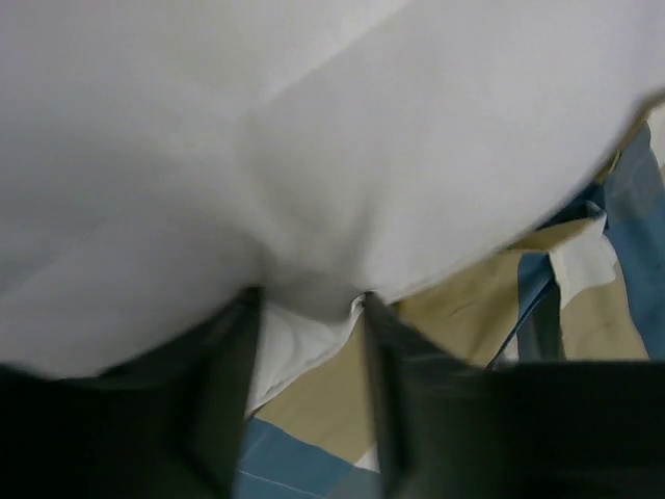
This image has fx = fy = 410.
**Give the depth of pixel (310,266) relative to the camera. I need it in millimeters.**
Maybe 197 millimeters.

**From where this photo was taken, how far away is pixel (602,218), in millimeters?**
Estimated at 273 millimeters.

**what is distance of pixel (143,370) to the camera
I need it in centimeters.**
7.7 centimeters.

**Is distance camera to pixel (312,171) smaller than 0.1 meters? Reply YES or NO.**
NO

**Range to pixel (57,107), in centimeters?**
14.4 centimeters.

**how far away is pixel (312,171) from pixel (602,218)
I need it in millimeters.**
Roughly 211 millimeters in a straight line.

